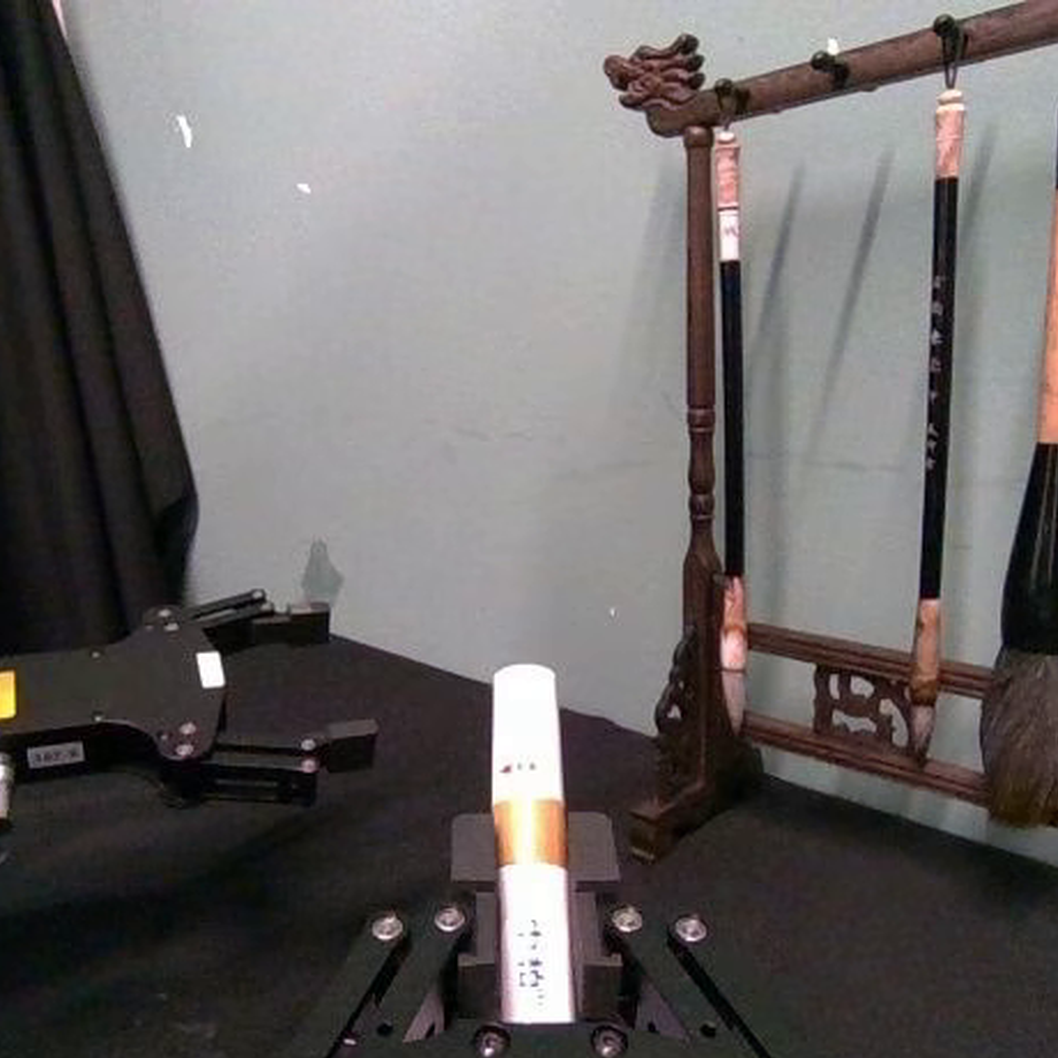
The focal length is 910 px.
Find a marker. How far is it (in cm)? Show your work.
Position in the image: (527, 794)
Endpoints: (496, 845), (565, 842)
Span in the image = sqrt((565 - 496)**2 + (845 - 842)**2) = 69 px
True span ~ 1.2 cm
Depth = focal length * true span / span in the image = 910 * 1.2 / 69 = 15.8 cm
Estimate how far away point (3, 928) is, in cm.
40.8
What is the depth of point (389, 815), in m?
0.483
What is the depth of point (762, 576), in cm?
47.8
